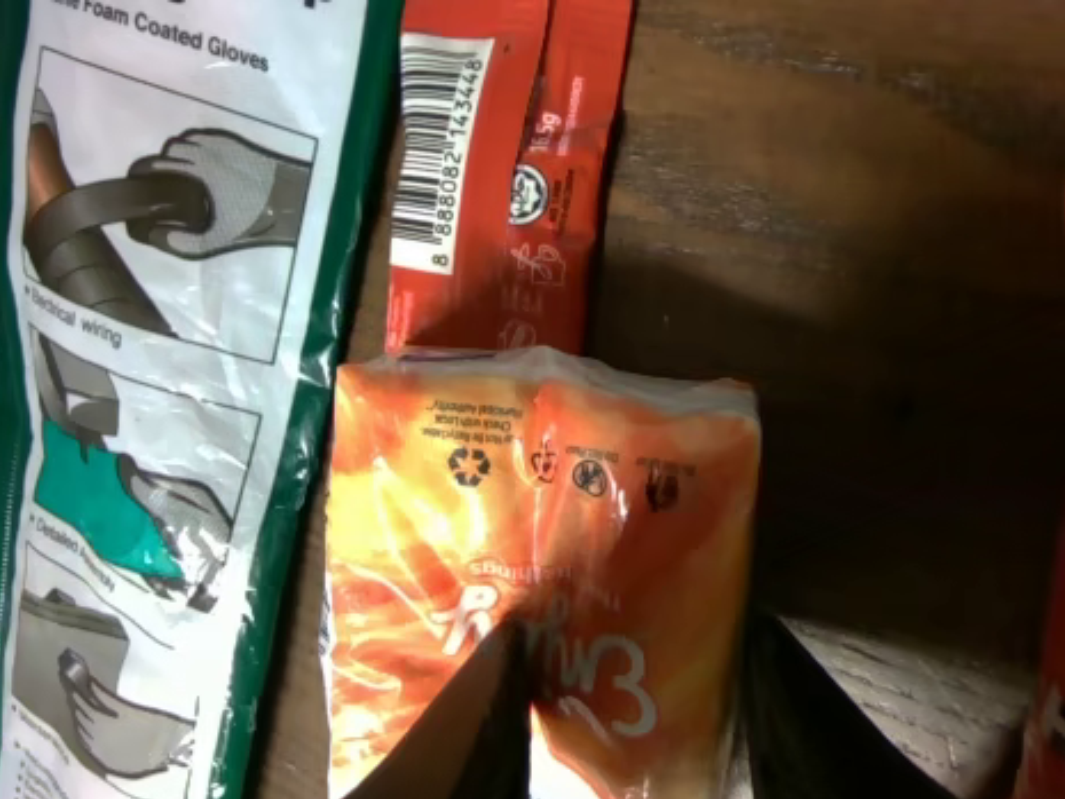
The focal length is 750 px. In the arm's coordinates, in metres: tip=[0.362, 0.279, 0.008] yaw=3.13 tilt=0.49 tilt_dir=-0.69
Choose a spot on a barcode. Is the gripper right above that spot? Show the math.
Barcode: at (445, 65)
Going straight down, the gripper lands at: (616, 681)
Offset right in the image ≈ -0.031 m
Offset up in the image ≈ 0.082 m
Image right, in the arm's axes = (cos(yaw), sin(yaw)) = (cos(3.13), sin(3.13)) = (-1.000, 0.012)
Image up, in the arm's axes = (-sin(yaw), cos(yaw)) = (-0.012, -1.000)
Move = offset right × image right + offset up × image up = -0.031 × (-1.000, 0.012) + 0.082 × (-0.012, -1.000) = (0.030, -0.082) m
Goal = tip + move = (0.362, 0.279) + (0.030, -0.082) = (0.392, 0.197) m
Distance to move = √(0.030² + (-0.082)²) = 0.087 m
Lined up (within 0.02 m)? 0.087 ≥ 0.02, so no
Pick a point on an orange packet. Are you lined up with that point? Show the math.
Orange packet: at (546, 477)
Going straight down, the gripper lands at: (616, 681)
Offset right in the image ≈ -0.004 m
Offset up in the image ≈ 0.028 m
Image right, in the arm's axes = (cos(yaw), sin(yaw)) = (cos(3.13), sin(3.13)) = (-1.000, 0.012)
Image up, in the arm's axes = (-sin(yaw), cos(yaw)) = (-0.012, -1.000)
Move = offset right × image right + offset up × image up = -0.004 × (-1.000, 0.012) + 0.028 × (-0.012, -1.000) = (0.004, -0.028) m
Goal = tip + move = (0.362, 0.279) + (0.004, -0.028) = (0.366, 0.251) m
Distance to move = √(0.004² + (-0.028)²) = 0.028 m
Lined up (within 0.02 m)? 0.028 ≥ 0.02, so no
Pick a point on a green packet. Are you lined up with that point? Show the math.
Green packet: at (138, 136)
Going straight down, the gripper lands at: (616, 681)
Offset right in the image ≈ -0.084 m
Offset up in the image ≈ 0.074 m
Image right, in the arm's axes = (cos(yaw), sin(yaw)) = (cos(3.13), sin(3.13)) = (-1.000, 0.012)
Image up, in the arm's axes = (-sin(yaw), cos(yaw)) = (-0.012, -1.000)
Move = offset right × image right + offset up × image up = -0.084 × (-1.000, 0.012) + 0.074 × (-0.012, -1.000) = (0.083, -0.075) m
Goal = tip + move = (0.362, 0.279) + (0.083, -0.075) = (0.445, 0.204) m
Distance to move = √(0.083² + (-0.075)²) = 0.112 m
Lined up (within 0.02 m)? 0.112 ≥ 0.02, so no
